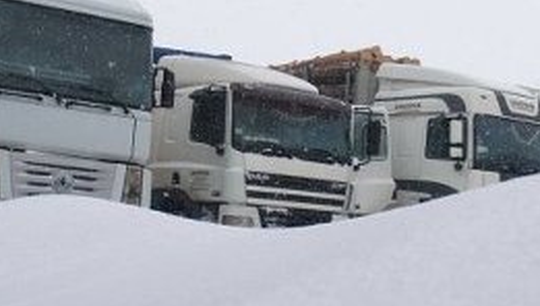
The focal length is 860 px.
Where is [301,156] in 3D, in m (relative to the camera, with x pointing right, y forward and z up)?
(0.37, 10.20, -0.04)

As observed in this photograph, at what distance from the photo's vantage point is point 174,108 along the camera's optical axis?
10.2m

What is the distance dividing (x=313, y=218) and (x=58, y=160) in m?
3.37

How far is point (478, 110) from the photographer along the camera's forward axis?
36.8 feet

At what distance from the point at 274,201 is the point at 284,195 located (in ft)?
0.60

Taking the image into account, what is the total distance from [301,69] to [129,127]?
227 inches

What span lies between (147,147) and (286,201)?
192 centimetres

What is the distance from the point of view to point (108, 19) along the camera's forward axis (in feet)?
28.0

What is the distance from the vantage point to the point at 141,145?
871cm

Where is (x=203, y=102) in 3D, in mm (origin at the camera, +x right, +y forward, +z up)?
(-757, 9876, 580)

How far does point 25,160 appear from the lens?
8037 mm

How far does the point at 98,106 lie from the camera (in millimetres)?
8415

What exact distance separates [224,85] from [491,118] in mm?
3773

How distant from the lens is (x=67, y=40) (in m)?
8.31

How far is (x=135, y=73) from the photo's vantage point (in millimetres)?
8673

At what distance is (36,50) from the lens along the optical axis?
8.15 meters

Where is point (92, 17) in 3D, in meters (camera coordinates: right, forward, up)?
(-1.73, 8.42, 1.32)
